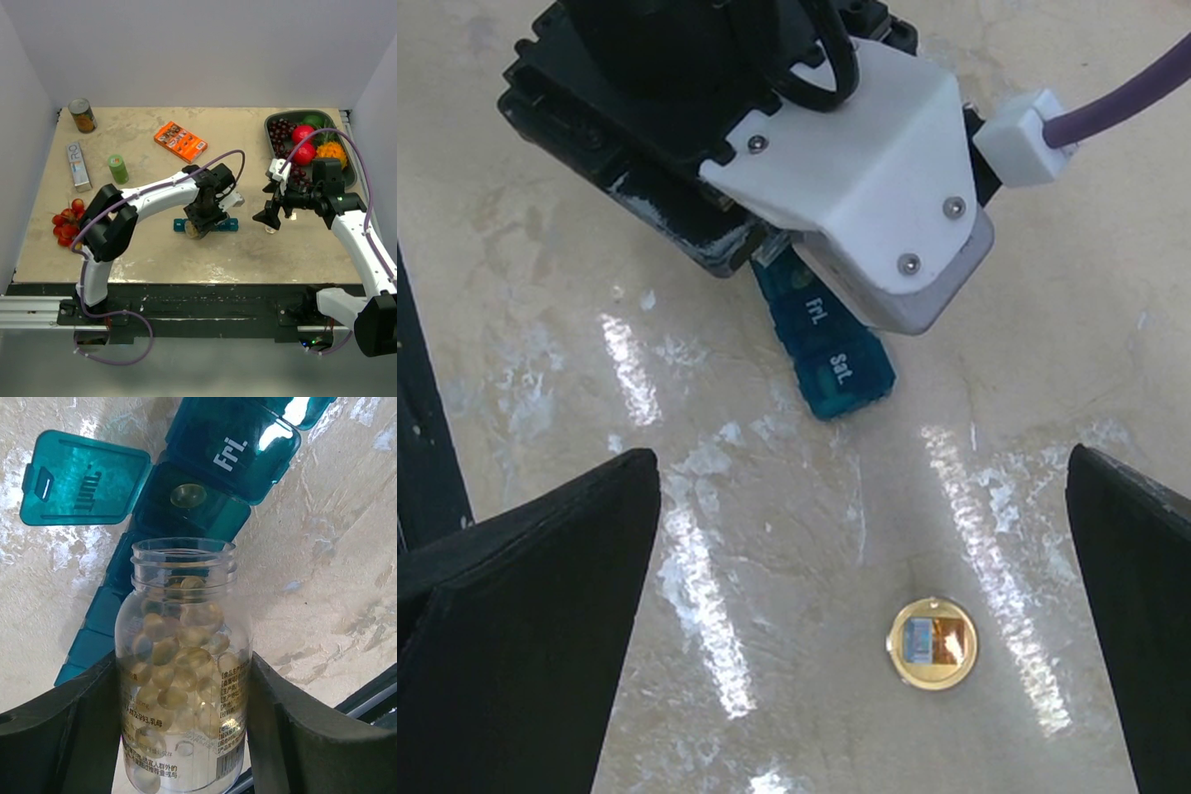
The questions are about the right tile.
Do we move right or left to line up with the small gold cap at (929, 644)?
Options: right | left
right
